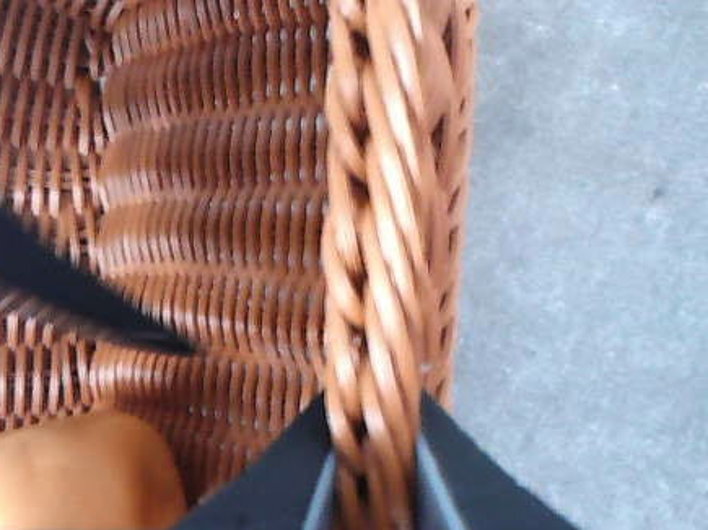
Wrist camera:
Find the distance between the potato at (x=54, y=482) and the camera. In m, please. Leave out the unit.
0.173
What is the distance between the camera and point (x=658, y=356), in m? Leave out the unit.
0.226
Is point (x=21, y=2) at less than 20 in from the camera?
yes
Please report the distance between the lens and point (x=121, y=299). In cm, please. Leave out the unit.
18.9
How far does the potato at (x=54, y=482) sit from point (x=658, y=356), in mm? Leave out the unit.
173
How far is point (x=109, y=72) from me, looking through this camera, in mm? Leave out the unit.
243
